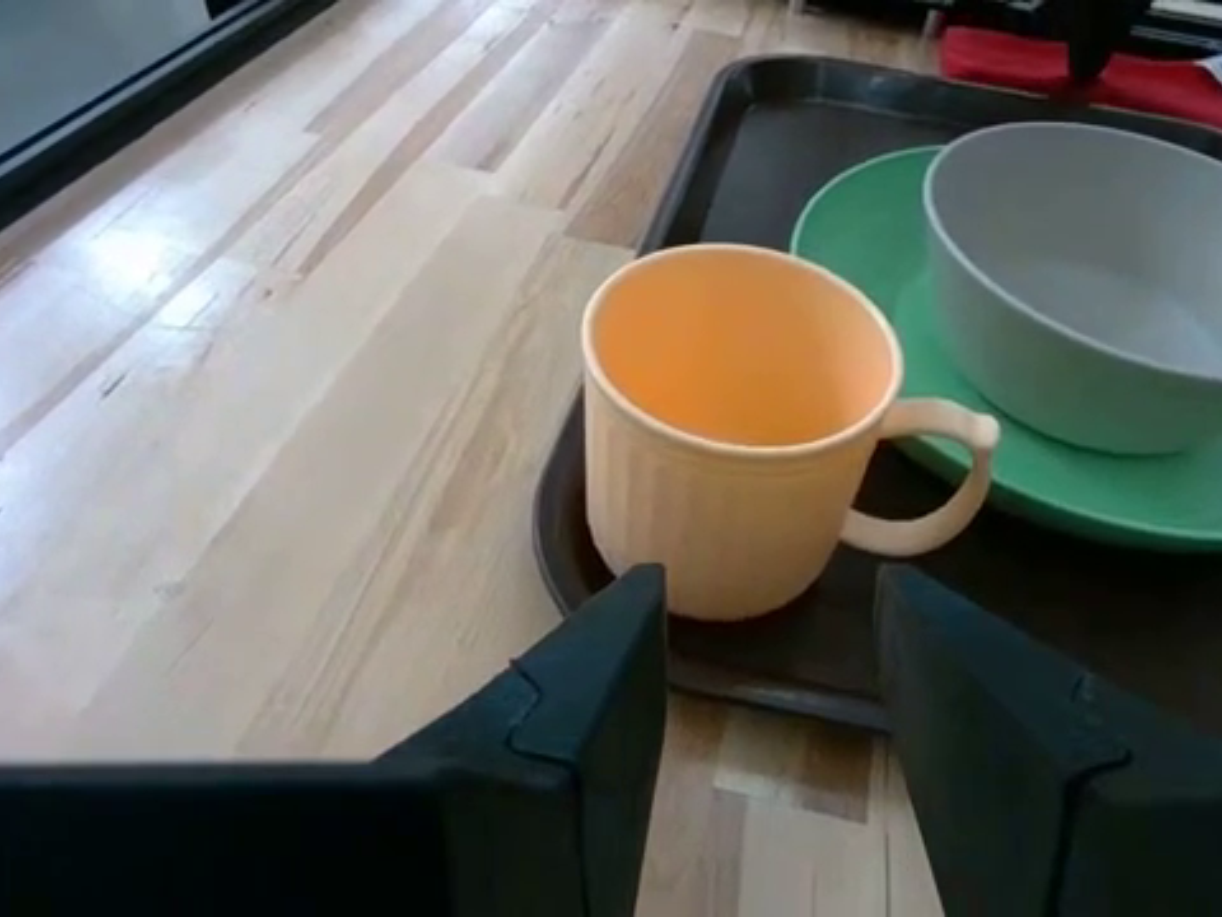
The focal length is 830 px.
To grasp the cup at column 744, row 408, the gripper must open about four inches.
The cup at column 744, row 408 has a depth from the camera of eleven inches.
